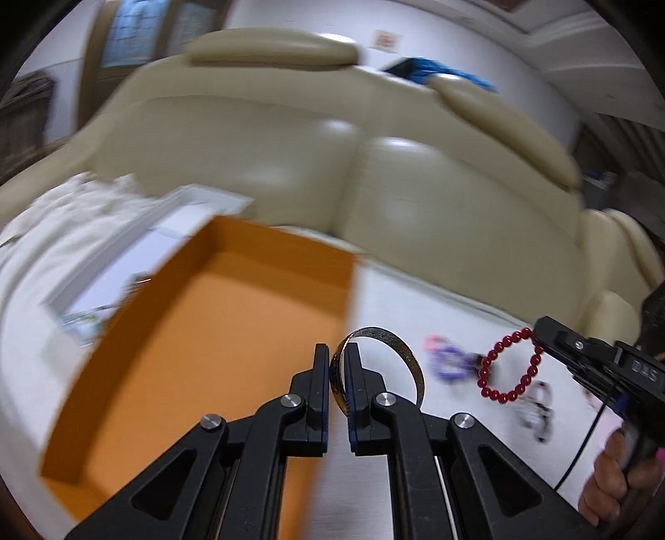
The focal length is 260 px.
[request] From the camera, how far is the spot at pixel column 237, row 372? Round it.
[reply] 9 inches
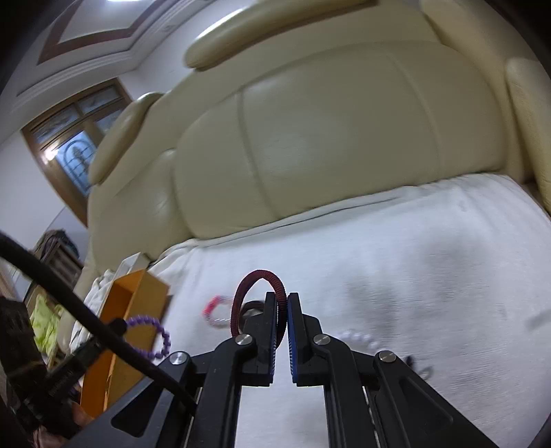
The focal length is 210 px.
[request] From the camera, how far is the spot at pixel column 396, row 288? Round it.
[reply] 7 inches
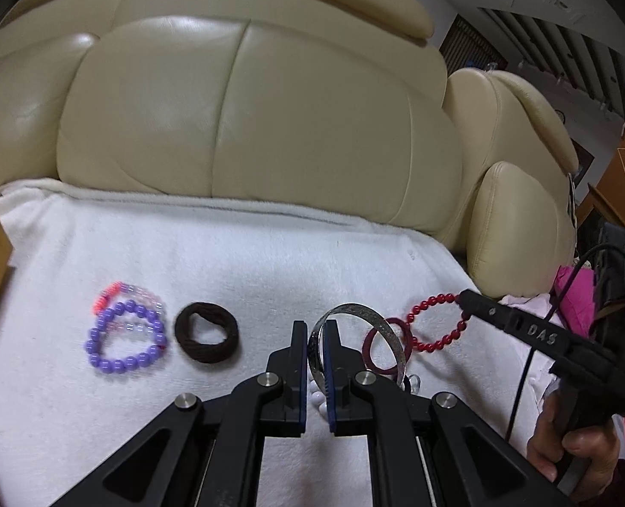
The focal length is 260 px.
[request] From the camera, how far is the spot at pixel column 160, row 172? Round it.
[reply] 10 inches
